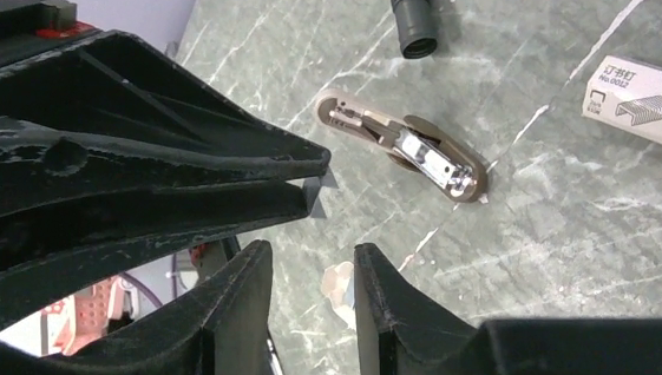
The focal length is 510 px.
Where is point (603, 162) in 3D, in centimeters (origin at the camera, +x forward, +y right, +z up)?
(24.2, 13.0, 1.2)

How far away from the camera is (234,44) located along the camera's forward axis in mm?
579

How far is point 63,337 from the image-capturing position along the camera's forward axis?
2.996 feet

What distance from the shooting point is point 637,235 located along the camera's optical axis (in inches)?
8.96

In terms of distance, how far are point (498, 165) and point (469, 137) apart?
0.028 metres

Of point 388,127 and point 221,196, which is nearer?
point 221,196

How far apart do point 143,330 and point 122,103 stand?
0.278 feet

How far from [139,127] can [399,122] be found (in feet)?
0.648

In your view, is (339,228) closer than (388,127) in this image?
No

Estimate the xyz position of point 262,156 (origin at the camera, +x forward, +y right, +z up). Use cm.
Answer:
(15.1, -2.0, 0.9)

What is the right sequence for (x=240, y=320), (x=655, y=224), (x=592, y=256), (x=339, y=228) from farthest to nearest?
(x=339, y=228), (x=592, y=256), (x=655, y=224), (x=240, y=320)

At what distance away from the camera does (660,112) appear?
20.4 cm

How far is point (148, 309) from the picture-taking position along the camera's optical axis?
74.8 centimetres

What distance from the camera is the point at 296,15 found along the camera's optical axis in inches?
18.67

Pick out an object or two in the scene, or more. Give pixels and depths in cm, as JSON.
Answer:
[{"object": "table", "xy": [578, 262], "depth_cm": 24.9}, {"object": "stapler", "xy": [406, 149], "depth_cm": 31.7}]

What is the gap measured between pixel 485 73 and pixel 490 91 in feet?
0.038

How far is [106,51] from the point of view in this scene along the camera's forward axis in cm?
15.3

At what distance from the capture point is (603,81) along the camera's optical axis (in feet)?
0.732
